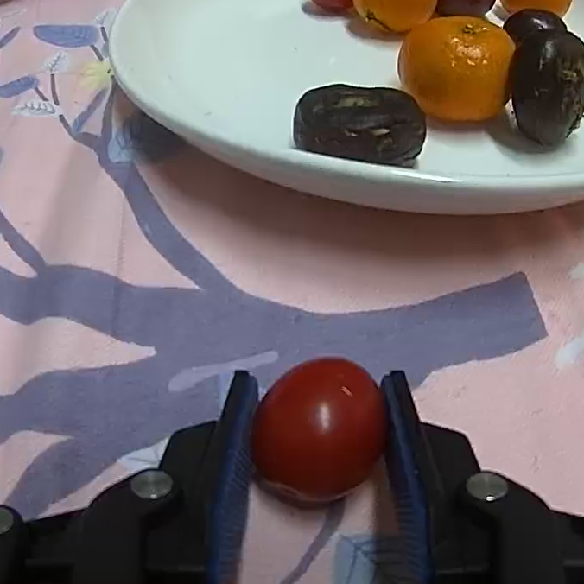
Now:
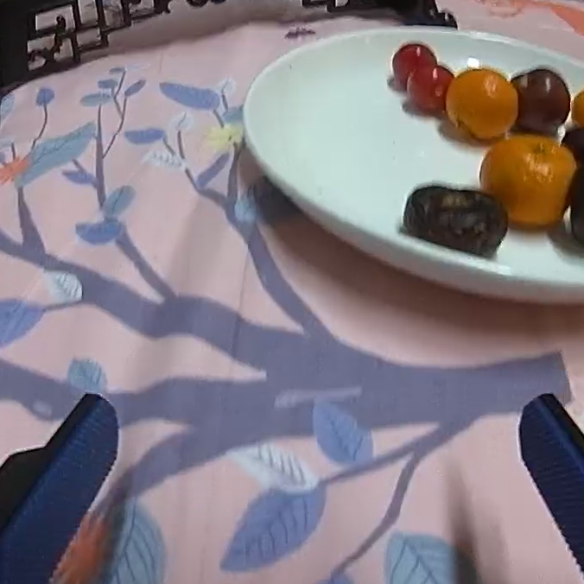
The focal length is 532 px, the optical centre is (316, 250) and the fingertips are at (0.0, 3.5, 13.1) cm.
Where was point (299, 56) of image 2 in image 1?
out of view
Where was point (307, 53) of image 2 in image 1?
out of view
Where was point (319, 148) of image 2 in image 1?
[203, 66]
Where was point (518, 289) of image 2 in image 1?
[461, 200]
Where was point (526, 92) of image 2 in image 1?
out of view
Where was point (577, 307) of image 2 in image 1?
[538, 214]
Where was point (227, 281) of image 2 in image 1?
[103, 238]
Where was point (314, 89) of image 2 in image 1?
[195, 2]
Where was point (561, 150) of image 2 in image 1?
[493, 29]
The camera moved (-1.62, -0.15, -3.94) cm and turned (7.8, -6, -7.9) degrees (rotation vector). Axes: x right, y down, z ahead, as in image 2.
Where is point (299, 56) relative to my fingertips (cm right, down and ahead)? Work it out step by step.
Match in image 1: out of view, so can't triangulate
Estimated depth ~ 30.1 cm
Right of the camera ~ -1.0 cm
Down from the camera ~ -11.5 cm
Offset = (right, down, depth) - fingertips = (-1.0, -11.5, 30.1) - (0.0, 3.5, 13.1) = (-1.0, -15.0, 17.0) cm
Between the fingers? no
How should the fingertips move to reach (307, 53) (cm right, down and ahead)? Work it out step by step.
Match in image 1: out of view, so can't triangulate
Estimated depth ~ 30.6 cm
Right of the camera ~ -0.5 cm
Down from the camera ~ -11.9 cm
Offset = (right, down, depth) - fingertips = (-0.5, -11.9, 30.6) - (0.0, 3.5, 13.1) = (-0.5, -15.4, 17.5) cm
Between the fingers? no
